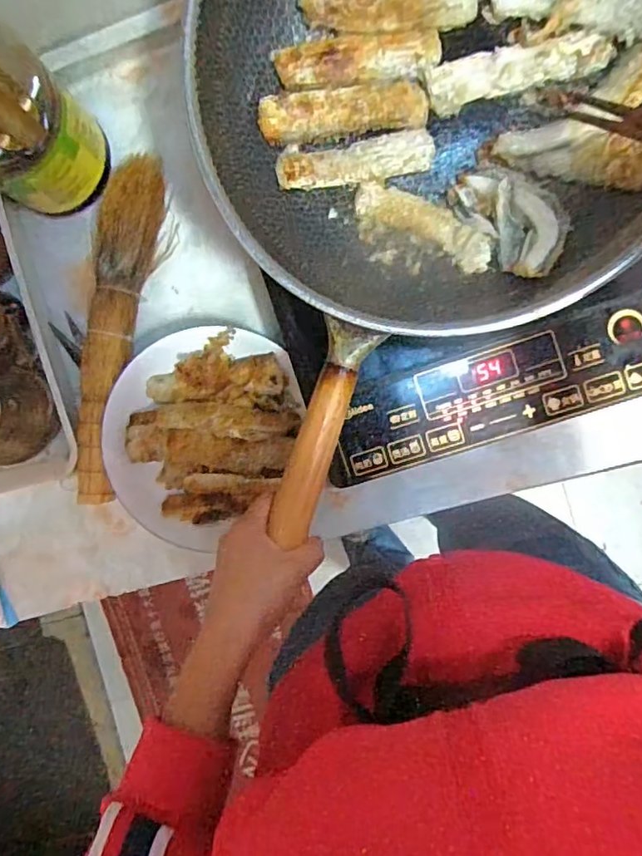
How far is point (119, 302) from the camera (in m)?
0.475
